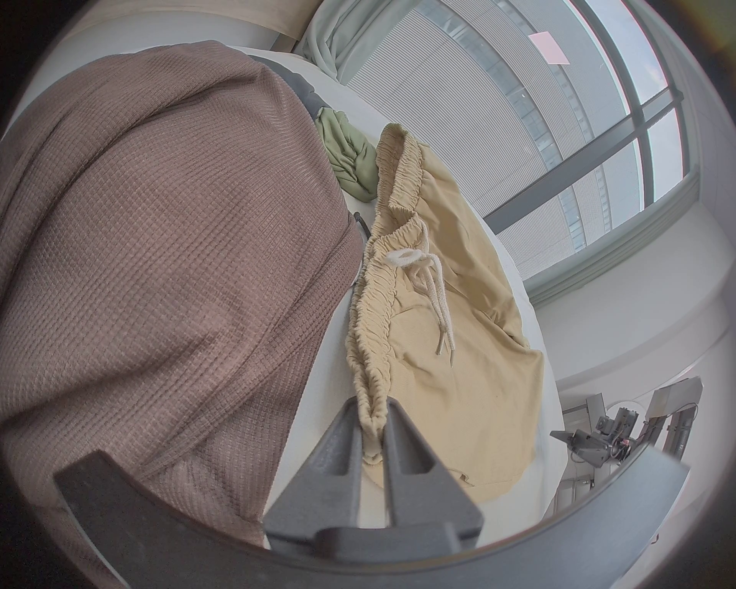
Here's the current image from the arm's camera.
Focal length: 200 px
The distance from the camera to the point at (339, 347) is 103mm.
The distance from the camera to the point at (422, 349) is 142mm.
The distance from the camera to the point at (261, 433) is 65mm.
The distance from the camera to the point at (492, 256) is 299mm.
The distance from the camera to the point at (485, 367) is 221mm.
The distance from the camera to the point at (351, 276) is 121mm.
